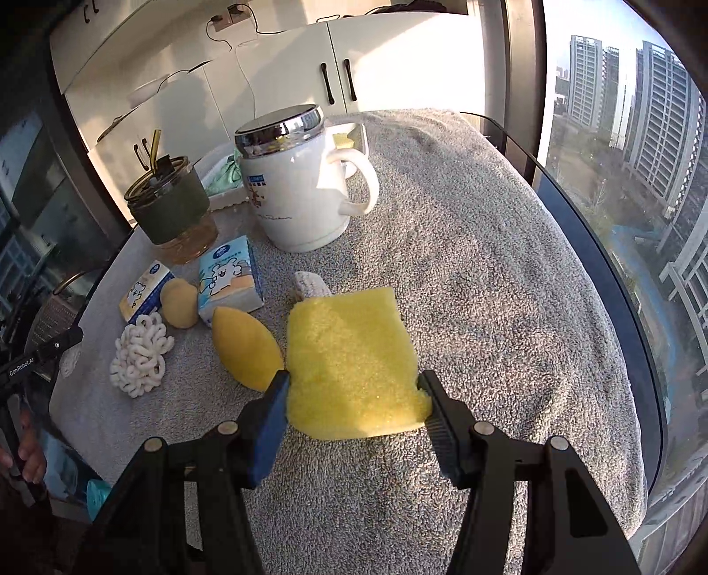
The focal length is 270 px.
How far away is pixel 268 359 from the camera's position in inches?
6.32

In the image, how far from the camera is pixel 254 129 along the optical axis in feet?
0.519

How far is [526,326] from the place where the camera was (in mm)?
163

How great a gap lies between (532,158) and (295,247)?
39.9 cm

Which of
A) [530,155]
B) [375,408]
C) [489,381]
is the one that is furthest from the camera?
[530,155]

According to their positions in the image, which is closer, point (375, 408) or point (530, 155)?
point (375, 408)

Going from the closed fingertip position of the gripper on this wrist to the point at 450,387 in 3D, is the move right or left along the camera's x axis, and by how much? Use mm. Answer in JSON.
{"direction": "right", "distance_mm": 56}

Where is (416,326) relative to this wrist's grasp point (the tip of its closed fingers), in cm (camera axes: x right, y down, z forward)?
(4.0, -2.4, 4.9)

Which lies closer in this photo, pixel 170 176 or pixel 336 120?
pixel 170 176

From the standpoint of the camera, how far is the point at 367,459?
13.4 cm

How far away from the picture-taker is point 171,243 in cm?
24.4

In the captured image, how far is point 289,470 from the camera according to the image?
0.444ft

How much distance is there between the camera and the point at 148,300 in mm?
220

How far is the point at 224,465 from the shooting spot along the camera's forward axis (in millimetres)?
61

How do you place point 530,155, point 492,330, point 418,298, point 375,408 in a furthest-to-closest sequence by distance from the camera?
point 530,155 > point 418,298 > point 492,330 > point 375,408

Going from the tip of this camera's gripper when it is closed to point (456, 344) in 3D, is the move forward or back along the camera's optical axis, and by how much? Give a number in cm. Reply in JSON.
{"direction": "forward", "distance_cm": 3.7}

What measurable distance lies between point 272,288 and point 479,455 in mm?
200

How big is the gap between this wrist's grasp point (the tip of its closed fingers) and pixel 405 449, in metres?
0.050

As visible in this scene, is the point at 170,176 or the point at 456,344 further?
the point at 170,176

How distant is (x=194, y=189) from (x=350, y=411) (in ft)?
0.897

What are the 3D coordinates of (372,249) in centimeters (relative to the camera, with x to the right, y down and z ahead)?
(1.5, -5.0, 22.9)

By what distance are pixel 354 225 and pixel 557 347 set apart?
20.5cm

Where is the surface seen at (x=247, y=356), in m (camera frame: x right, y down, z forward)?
(-0.066, 0.030, 0.155)

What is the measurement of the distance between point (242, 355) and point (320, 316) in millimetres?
65

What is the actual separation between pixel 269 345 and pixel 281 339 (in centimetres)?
2.7

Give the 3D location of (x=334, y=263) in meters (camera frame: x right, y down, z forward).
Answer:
(-0.017, -0.037, 0.227)

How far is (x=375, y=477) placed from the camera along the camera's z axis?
0.127 m
